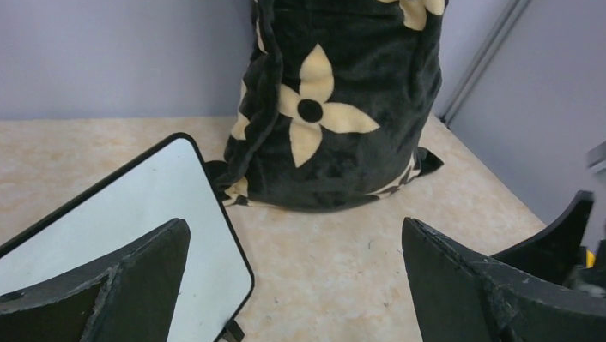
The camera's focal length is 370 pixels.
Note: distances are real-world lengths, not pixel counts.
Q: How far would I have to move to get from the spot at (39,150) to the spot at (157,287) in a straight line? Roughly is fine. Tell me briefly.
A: Roughly 0.55 m.
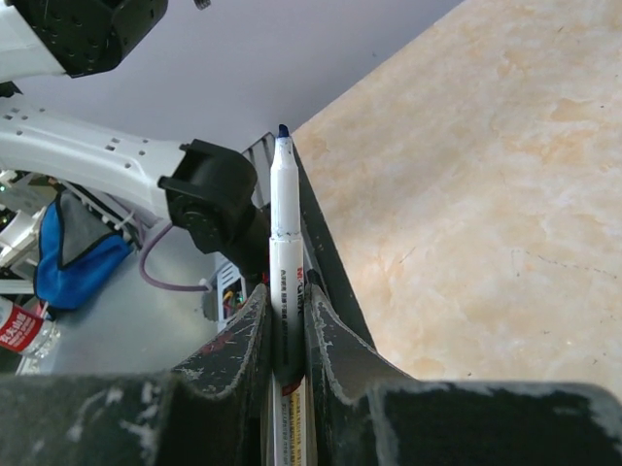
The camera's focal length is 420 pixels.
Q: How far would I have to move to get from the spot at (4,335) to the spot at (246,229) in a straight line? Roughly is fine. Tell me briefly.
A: Roughly 0.48 m.
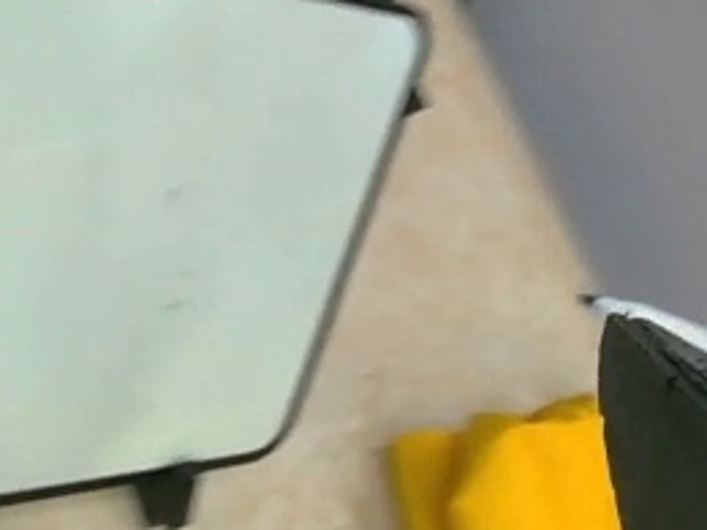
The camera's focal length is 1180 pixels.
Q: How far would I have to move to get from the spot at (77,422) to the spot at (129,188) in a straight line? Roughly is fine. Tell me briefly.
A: Roughly 0.10 m.
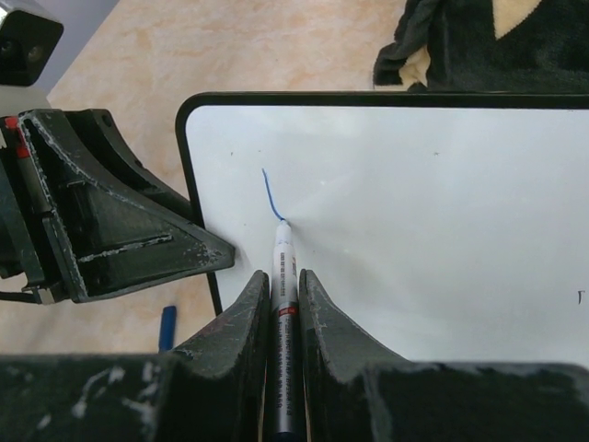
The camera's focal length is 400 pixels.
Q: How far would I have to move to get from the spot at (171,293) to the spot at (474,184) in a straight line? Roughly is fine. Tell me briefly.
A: Roughly 0.29 m.
